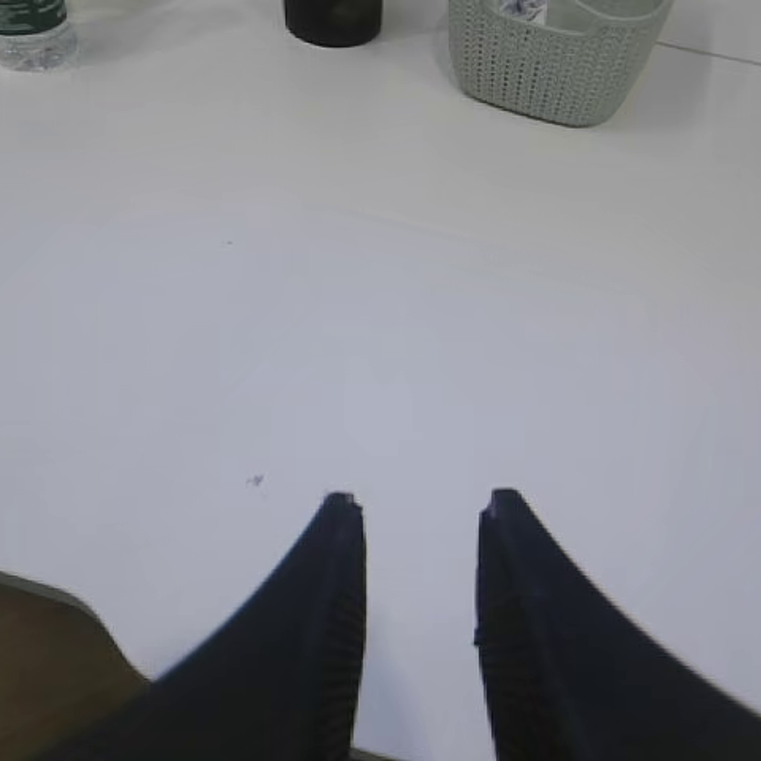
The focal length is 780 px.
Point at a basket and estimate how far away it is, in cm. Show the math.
Location: (566, 70)
Edges: (454, 63), (644, 63)
Size in pixels = 644 - 454 = 190 px
Physical size ≈ 13.4 cm
Distance = focal length * physical size / size in pixels = 780 * 13.4 / 190 = 55.0 cm
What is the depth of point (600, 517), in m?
0.37
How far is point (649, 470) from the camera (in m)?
0.39
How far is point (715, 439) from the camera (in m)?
0.41
